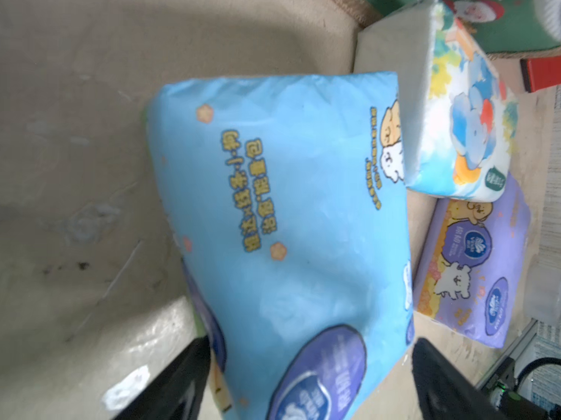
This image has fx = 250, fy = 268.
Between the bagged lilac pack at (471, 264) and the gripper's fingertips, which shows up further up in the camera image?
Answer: the bagged lilac pack at (471, 264)
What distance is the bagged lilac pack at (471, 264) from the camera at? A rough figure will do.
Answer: 21 cm
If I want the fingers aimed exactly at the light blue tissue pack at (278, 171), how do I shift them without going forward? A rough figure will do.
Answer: left 1 cm, then up 6 cm
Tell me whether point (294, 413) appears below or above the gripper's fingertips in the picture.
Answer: below
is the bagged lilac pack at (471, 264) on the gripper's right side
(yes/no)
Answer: yes
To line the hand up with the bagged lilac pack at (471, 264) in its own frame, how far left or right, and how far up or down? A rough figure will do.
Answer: right 13 cm, then down 6 cm
